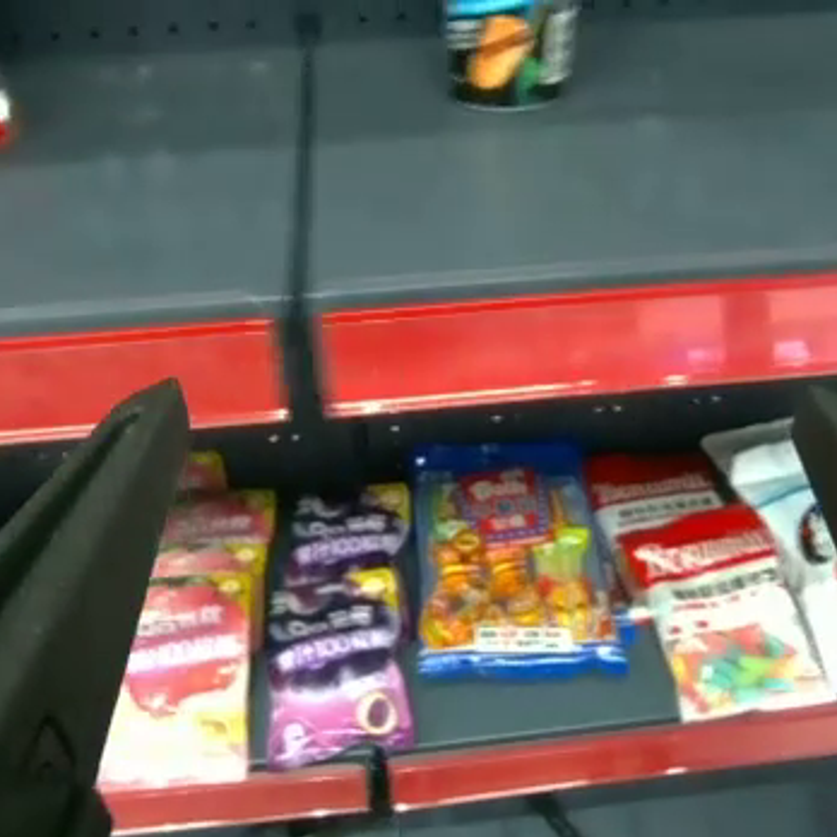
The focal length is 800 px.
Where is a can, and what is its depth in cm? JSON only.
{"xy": [503, 75], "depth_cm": 41.0}
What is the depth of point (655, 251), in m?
0.315
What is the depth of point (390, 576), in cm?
66.8
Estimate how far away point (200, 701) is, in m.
0.595
